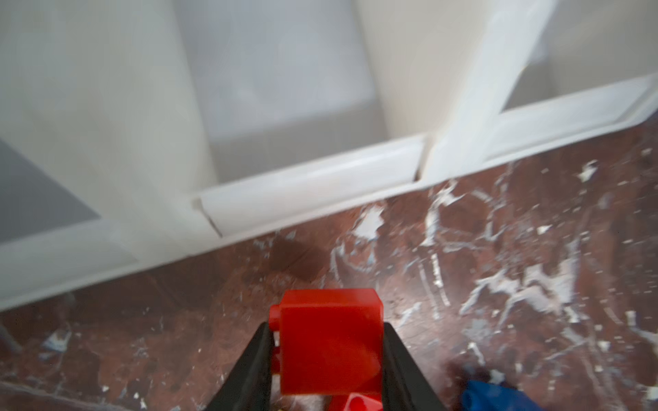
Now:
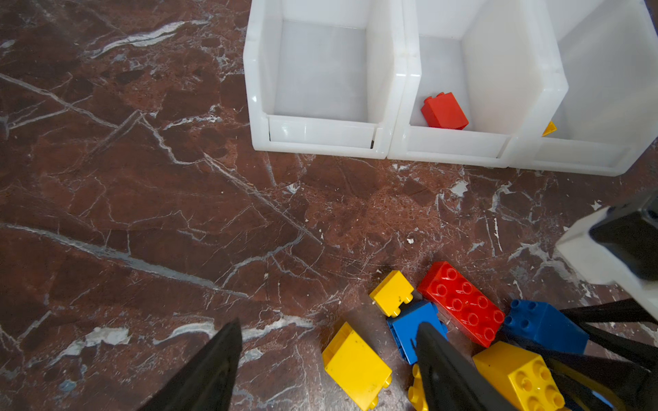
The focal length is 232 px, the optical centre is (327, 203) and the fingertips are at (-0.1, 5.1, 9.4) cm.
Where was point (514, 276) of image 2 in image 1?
[470, 337]
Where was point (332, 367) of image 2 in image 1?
out of view
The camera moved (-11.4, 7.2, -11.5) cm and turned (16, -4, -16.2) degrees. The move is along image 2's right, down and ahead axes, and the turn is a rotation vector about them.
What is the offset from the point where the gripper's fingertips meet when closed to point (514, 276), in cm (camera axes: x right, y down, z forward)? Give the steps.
Match in image 1: (470, 337)
Lens distortion: small
Without the rotation = (470, 337) rotated by (-16, 4, 16.2) degrees = (469, 509)
Parallax in y = 509 − 276 = 233 px
Pixels from centre = 509 − 203 = 306 px
Depth = (focal length × move down − pixels from centre × move ahead) ÷ parallax = (232 × 7.2 − 306 × (-11.5)) ÷ 233 = (1670.4 − (-3519)) ÷ 233 = 5189.4 ÷ 233 = 22.3 cm
Right of the camera ≈ 18.0 cm
Down from the camera ≈ 6.6 cm
From the fingertips = (right, down, depth) − fingertips = (18.0, 6.6, 22.3) − (-0.1, 5.1, 9.4) = (18.1, 1.5, 12.9) cm
Between the fingers? no
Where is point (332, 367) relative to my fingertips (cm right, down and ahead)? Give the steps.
Match in image 1: out of view, so can't triangulate
Estimated depth ≈ 16.5 cm
Right of the camera ≈ 0.3 cm
Down from the camera ≈ 10.9 cm
From the fingertips = (right, down, depth) − fingertips = (0.3, 10.9, 16.5) − (-0.1, 5.1, 9.4) = (0.4, 5.8, 7.1) cm
Between the fingers? no
